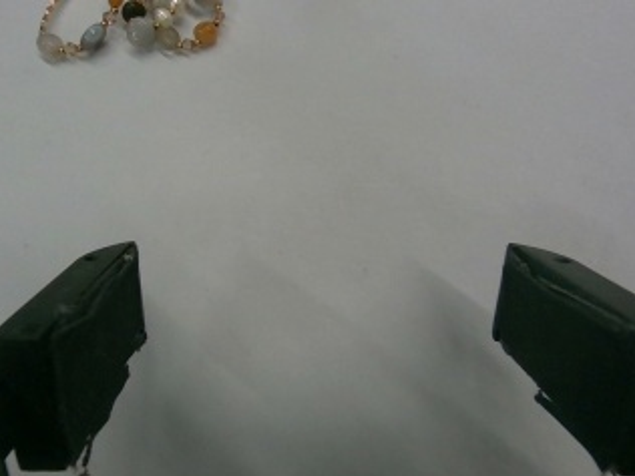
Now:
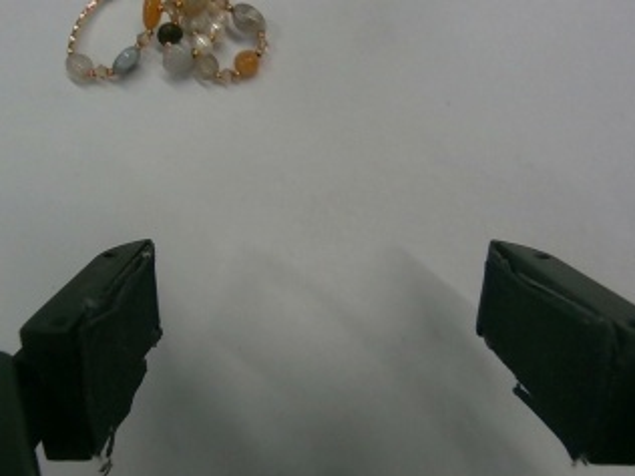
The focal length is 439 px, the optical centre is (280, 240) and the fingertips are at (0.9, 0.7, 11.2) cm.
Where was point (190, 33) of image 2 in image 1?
[152, 11]
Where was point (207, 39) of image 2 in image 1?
[167, 11]
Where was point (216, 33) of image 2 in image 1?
[175, 6]
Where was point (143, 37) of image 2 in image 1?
[109, 15]
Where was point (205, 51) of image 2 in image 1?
[166, 23]
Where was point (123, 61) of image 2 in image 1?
[90, 37]
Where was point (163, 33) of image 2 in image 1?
[127, 10]
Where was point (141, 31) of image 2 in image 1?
[107, 9]
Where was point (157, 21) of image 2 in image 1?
[121, 1]
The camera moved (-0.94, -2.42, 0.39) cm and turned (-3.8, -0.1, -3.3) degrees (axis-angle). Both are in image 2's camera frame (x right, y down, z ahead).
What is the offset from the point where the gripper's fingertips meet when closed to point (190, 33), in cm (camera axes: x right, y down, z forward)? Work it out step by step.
Same point in image 1: (152, 11)
Lens distortion: small
With the camera's turn undone = (152, 11) rotated by (3.8, 0.1, 3.3) degrees = (163, -35)
Parallax in y = -35 - 33 = -68 px
Pixels from centre = -35 - 240 = -275 px
Depth = (focal length * move down - pixels from centre * move ahead) / parallax = (439 * (-2.42) - (-275) * 0.39) / (-68) = (-1062.38 - (-107.25)) / (-68) = -955.13 / (-68) = 14.0 cm
Right of the camera = (x - centre x) * depth / focal length = (190 - 280) * 14.0 / 439 = -2.9 cm
Down from the camera = (y - centre y) * depth / focal length = (33 - 240) * 14.0 / 439 = -6.6 cm
Offset = (right, down, depth) - fingertips = (-2.9, -6.6, 14.0) - (0.9, 0.7, 11.2) = (-3.8, -7.3, 2.8) cm
Would the fingertips close on that exact spot? no
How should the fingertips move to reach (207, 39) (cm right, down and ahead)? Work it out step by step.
Same point in image 1: (167, 11)
Lens distortion: small
With the camera's turn undone = (167, 11) rotated by (3.8, 0.1, 3.3) degrees = (178, -34)
Parallax in y = -34 - 39 = -73 px
Pixels from centre = -34 - 240 = -274 px
Depth = (focal length * move down - pixels from centre * move ahead) / parallax = (439 * (-2.42) - (-274) * 0.39) / (-73) = (-1062.38 - (-106.86)) / (-73) = -955.52 / (-73) = 13.1 cm
Right of the camera = (x - centre x) * depth / focal length = (207 - 280) * 13.1 / 439 = -2.2 cm
Down from the camera = (y - centre y) * depth / focal length = (39 - 240) * 13.1 / 439 = -6.0 cm
Offset = (right, down, depth) - fingertips = (-2.2, -6.0, 13.1) - (0.9, 0.7, 11.2) = (-3.1, -6.7, 1.9) cm
Would the fingertips close on that exact spot? no
